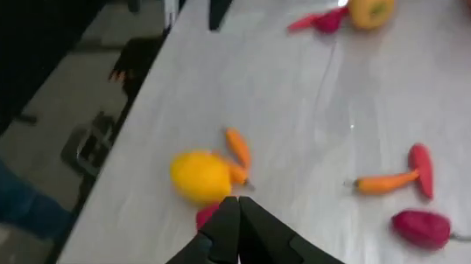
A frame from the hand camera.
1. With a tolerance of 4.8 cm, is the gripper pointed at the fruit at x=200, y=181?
Nope.
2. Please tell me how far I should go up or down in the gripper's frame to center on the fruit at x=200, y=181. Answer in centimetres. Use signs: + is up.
-5.8
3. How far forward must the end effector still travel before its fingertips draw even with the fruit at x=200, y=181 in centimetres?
14.5
